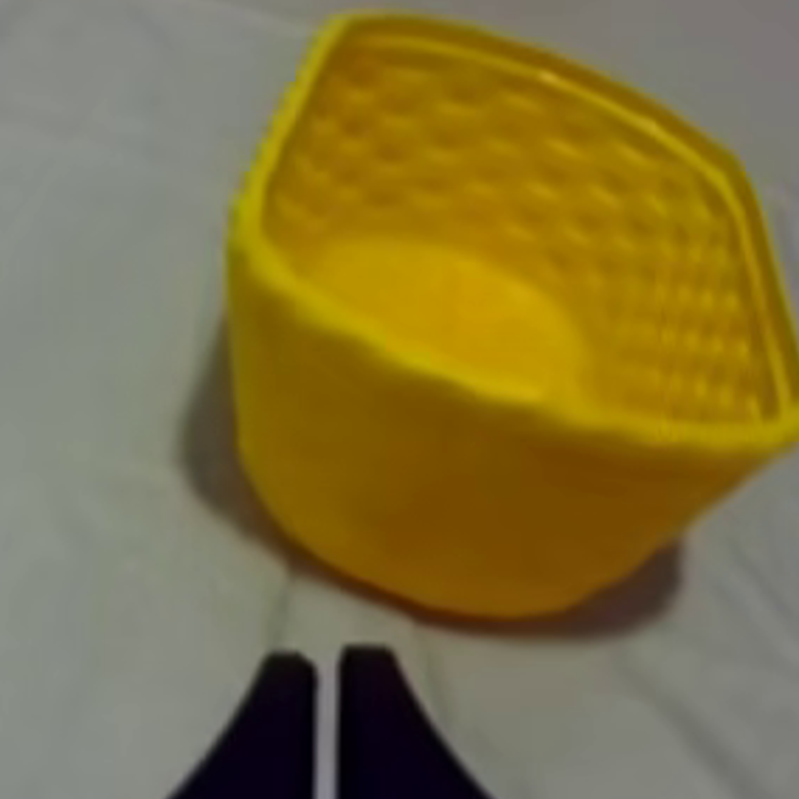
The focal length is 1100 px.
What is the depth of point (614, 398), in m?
0.433
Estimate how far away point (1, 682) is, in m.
0.293
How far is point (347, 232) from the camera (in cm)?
46.3
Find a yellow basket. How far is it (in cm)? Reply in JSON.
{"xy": [611, 417], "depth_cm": 27.5}
